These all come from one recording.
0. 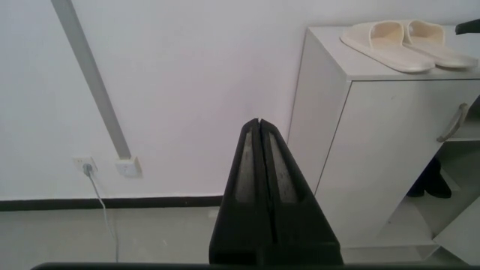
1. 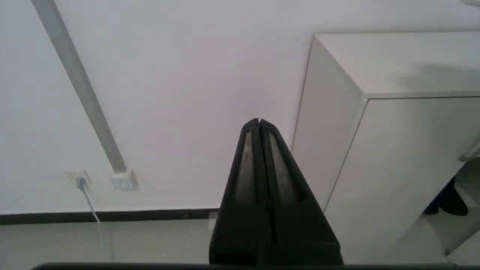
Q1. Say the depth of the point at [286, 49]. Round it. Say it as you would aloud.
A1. Twenty-six inches.

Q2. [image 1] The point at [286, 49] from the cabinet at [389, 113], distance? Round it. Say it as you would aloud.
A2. Thirteen inches.

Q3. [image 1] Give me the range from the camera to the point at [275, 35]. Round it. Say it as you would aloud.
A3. Twenty-five inches.

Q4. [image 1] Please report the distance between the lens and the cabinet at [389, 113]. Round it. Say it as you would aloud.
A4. Sixteen inches.

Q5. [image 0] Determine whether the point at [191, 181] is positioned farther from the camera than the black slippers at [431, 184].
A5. Yes.

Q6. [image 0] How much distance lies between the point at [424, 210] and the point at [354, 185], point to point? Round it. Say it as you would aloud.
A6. Twenty-one inches.

